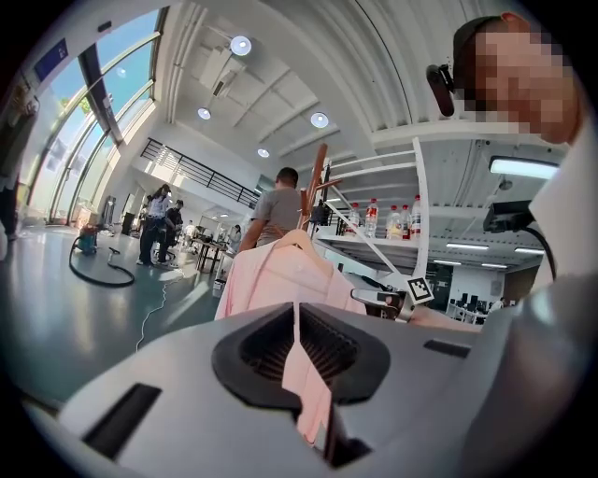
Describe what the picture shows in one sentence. A fisheye view from a gripper shows a pink garment on a hanger in front of it, with several people, a white shelf of bottles and tall windows in a bright, spacious room.
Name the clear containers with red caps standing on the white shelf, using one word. Bottles
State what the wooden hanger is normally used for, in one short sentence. It is used for hanging up clothes.
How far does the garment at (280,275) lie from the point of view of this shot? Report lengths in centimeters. Roughly 40.7 cm.
